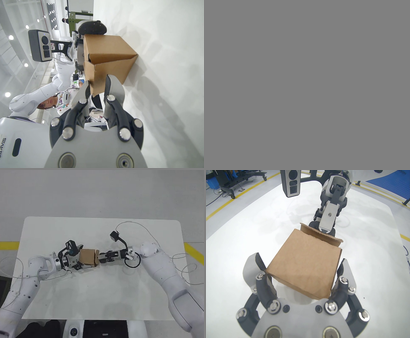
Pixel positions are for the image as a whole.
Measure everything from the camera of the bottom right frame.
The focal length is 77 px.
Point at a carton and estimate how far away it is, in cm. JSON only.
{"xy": [308, 249], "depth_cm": 11.2}
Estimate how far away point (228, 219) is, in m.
1.074
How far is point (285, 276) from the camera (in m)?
0.091
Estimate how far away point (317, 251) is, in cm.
11.2
